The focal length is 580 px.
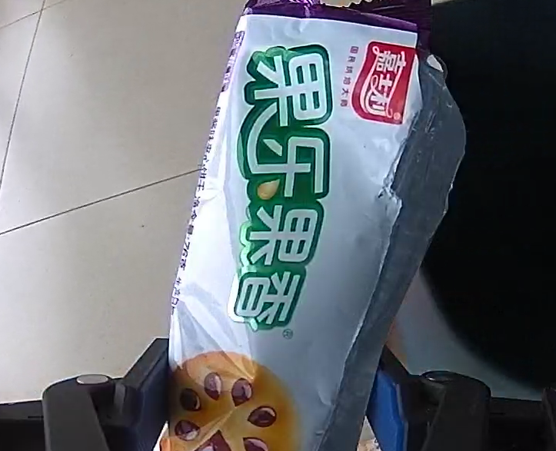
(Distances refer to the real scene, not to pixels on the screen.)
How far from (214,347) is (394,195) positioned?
0.156 feet

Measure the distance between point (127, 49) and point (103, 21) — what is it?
13.6 centimetres

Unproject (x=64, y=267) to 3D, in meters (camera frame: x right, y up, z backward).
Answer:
(-0.243, -0.049, -0.622)

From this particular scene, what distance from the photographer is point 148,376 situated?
11.1 cm

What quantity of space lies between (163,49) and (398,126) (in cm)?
79.3

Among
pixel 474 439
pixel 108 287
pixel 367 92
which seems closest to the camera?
pixel 474 439

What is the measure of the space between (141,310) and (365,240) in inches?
19.11

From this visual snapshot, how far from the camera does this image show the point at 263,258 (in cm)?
11.2

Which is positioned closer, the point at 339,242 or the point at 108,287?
the point at 339,242

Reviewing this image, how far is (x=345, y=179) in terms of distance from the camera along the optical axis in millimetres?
111

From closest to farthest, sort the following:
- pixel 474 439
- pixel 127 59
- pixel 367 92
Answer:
pixel 474 439, pixel 367 92, pixel 127 59

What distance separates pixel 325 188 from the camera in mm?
111

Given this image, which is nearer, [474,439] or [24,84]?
[474,439]

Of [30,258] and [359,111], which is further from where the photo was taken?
[30,258]

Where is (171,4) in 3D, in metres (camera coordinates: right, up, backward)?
(-0.181, 0.378, -0.917)

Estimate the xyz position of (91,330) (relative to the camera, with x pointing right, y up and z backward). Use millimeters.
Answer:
(-192, -110, -564)

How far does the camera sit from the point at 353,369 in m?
0.114

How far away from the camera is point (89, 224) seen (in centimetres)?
65.1

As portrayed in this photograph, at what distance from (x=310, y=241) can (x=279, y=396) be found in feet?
0.106

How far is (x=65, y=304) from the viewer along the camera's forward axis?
0.590 m

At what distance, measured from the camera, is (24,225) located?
0.678 meters

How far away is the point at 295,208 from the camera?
0.367 ft
